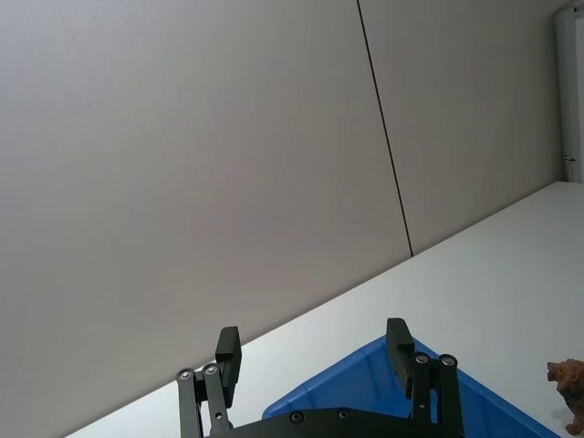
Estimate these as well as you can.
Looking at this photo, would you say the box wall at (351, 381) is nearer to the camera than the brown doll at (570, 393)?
no

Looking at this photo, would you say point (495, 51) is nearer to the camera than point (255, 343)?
no

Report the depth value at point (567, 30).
68.8 cm

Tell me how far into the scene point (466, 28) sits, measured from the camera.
64.1 cm

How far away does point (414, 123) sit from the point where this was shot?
63.8 cm

